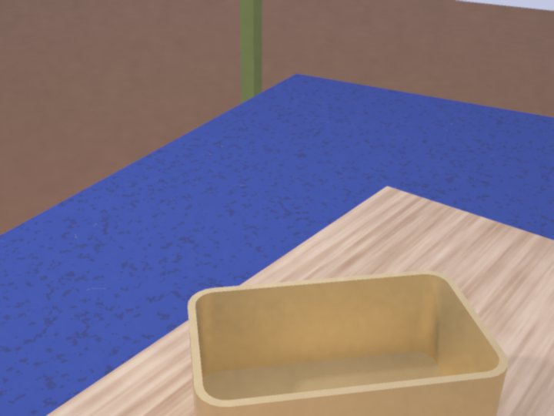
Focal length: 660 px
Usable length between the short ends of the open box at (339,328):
13.7 cm
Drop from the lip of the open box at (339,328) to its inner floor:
5.5 cm
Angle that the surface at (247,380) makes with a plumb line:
90 degrees
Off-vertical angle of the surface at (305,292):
0 degrees
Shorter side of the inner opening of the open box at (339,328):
7.9 cm
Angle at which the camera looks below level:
28 degrees
